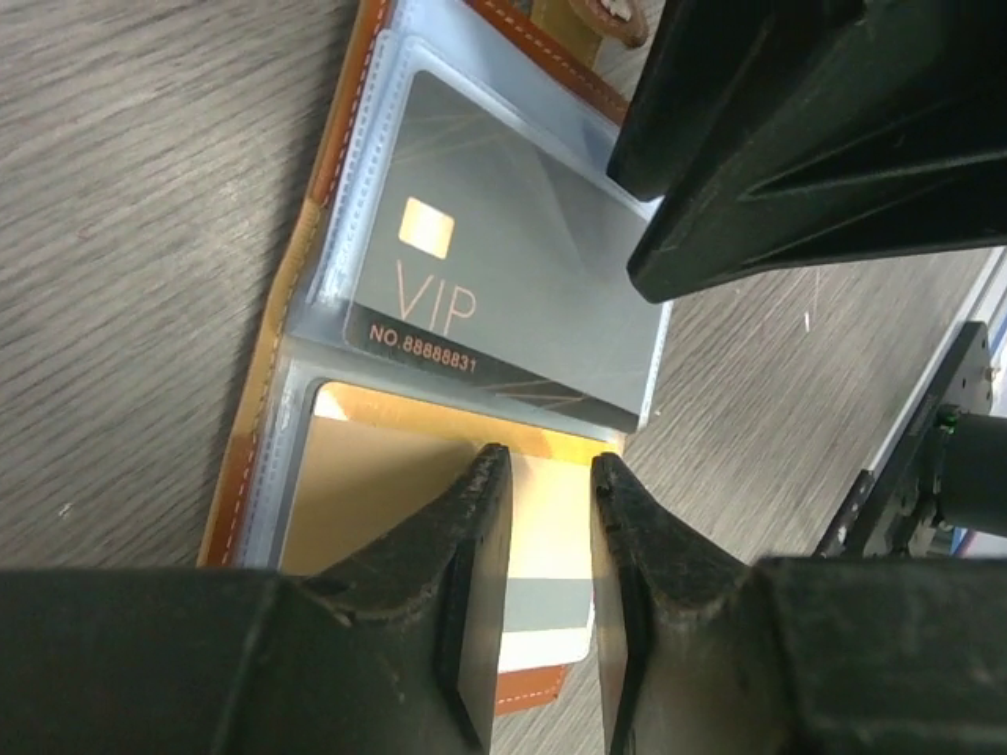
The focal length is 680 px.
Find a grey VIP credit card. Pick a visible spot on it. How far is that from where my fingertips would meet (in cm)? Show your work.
Where the fingertips would meet: pixel (546, 463), depth ≈ 14.9 cm
Grey VIP credit card: pixel (496, 299), depth ≈ 14.2 cm
Forward = object depth - fingertip depth = 14.2 - 14.9 = -0.7 cm
Right of the fingertips ≈ -1.0 cm
Down from the fingertips ≈ -3.5 cm
Total distance = √(forward² + right² + down²) = √((-0.7)² + (-1.0)² + (-3.5)²) = 3.7 cm
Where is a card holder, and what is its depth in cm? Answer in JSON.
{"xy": [463, 43], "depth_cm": 13.0}
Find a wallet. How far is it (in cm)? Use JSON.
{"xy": [389, 384], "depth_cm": 13.1}
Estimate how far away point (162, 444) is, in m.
0.113
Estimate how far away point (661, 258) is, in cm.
14.1
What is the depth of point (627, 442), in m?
0.199
